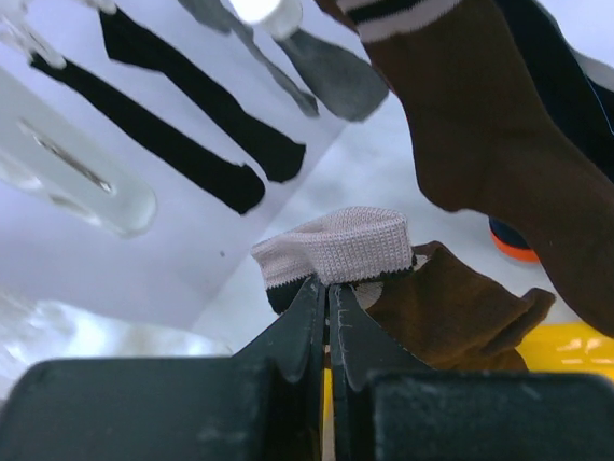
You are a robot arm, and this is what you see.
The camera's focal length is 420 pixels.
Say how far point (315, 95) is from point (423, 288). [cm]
~36.8cm
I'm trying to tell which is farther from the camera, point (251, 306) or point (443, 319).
point (251, 306)
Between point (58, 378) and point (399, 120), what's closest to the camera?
point (58, 378)
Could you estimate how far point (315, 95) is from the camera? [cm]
~48.1cm
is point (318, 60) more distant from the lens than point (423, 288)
yes
